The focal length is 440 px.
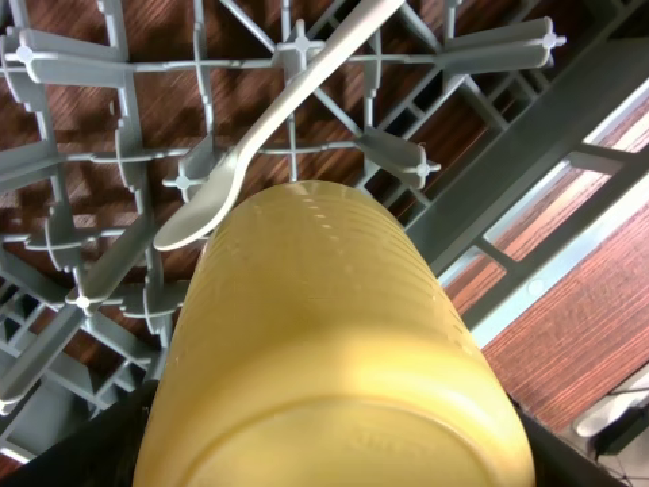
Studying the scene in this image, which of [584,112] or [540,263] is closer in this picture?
[540,263]

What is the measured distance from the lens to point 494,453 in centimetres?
6.3

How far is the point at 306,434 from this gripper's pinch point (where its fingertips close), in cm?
3.7

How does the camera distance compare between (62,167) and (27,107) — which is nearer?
(27,107)

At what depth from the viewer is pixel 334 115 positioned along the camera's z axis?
8.59 inches

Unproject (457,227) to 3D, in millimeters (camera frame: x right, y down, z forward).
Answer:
(62, -7, 205)

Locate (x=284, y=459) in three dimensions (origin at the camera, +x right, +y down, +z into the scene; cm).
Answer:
(-0.5, 2.9, 5.9)

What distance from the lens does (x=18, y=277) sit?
0.737 ft

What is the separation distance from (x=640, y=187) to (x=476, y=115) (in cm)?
10.0

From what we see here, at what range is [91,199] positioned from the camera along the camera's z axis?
0.723ft

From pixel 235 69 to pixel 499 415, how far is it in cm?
18.9

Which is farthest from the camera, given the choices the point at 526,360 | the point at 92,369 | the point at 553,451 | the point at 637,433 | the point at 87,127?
the point at 637,433

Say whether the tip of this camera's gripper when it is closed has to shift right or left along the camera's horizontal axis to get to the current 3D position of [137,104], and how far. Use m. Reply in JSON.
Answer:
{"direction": "left", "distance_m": 0.087}

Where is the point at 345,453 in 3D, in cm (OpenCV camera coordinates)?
(0.3, 2.8, 5.9)

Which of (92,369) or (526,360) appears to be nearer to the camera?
(92,369)

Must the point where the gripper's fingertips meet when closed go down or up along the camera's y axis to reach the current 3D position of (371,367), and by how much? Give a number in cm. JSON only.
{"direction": "up", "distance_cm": 1.8}

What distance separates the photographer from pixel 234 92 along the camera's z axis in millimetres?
209

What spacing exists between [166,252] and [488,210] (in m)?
0.164

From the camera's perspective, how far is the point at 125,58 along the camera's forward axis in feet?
0.634

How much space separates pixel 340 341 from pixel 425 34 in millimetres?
185

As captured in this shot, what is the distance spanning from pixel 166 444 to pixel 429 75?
0.201 m

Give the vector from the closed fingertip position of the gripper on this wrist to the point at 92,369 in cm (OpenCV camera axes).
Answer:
(-13.3, 3.9, 15.6)

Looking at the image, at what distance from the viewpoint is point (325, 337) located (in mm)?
63

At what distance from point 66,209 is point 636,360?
366 mm

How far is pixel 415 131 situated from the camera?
0.226 meters

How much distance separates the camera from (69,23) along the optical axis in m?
0.190

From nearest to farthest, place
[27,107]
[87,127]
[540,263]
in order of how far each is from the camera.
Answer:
[540,263]
[27,107]
[87,127]
